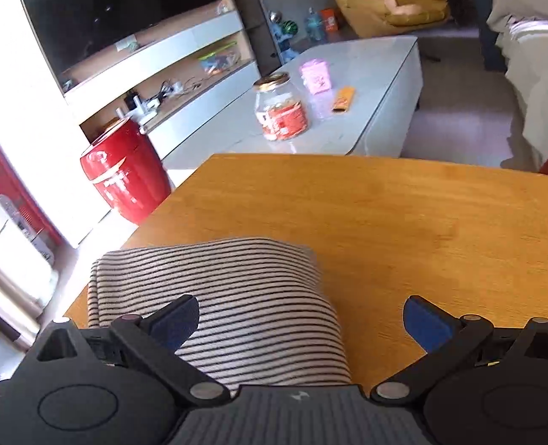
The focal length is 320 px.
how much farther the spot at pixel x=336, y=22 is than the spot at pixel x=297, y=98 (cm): 314
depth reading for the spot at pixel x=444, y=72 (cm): 175
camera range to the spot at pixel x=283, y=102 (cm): 68
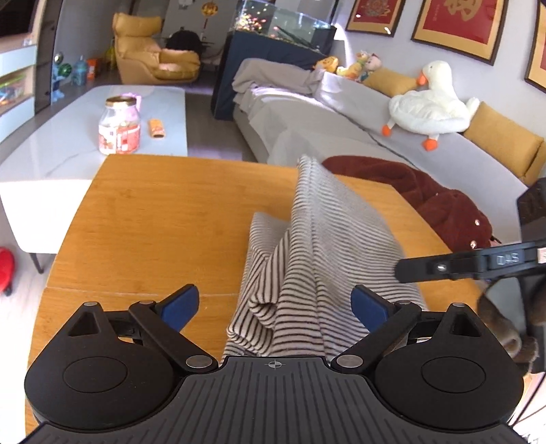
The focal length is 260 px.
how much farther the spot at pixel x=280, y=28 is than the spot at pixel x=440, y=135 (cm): 90
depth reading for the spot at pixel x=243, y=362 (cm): 6
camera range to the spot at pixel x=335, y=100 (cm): 172
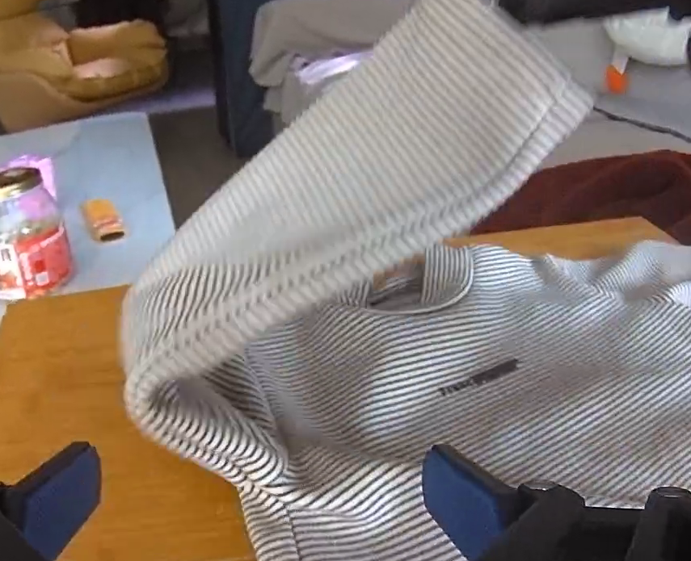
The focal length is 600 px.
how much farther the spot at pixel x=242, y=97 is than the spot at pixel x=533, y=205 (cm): 153
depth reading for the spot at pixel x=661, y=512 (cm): 8
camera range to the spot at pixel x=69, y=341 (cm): 38
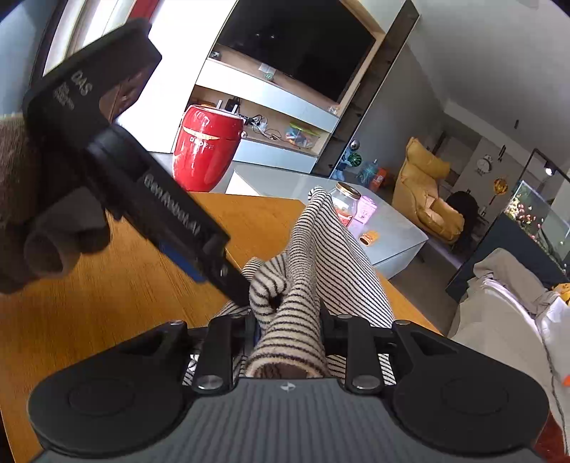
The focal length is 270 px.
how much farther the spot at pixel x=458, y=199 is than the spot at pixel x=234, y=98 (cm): 103
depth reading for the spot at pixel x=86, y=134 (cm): 9
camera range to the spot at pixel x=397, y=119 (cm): 365
